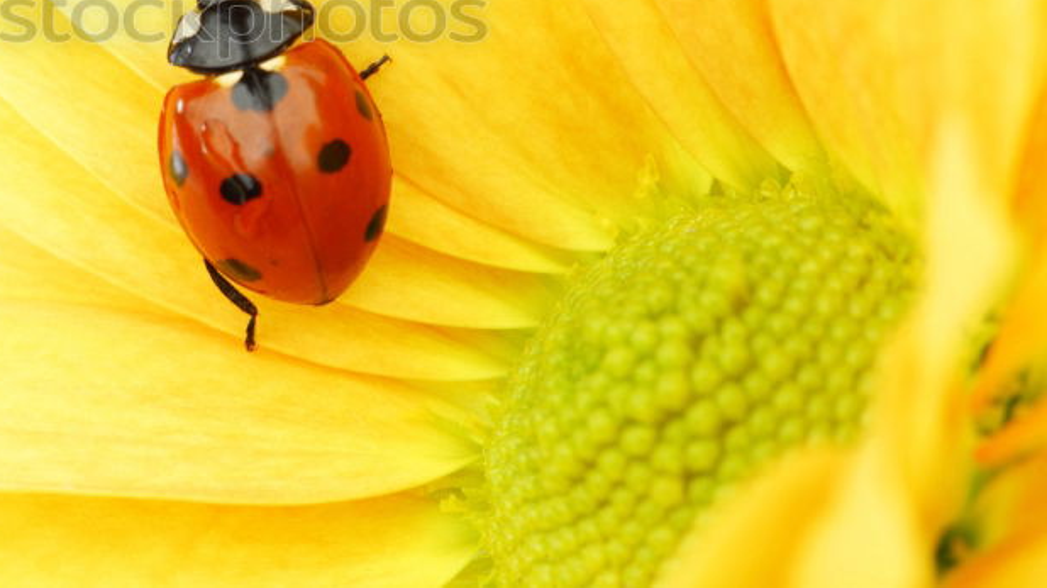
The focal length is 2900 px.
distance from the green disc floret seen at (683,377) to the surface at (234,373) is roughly 0.4 inches
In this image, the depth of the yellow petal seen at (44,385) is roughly 2.5 inches.
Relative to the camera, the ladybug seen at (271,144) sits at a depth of 2.6 inches.
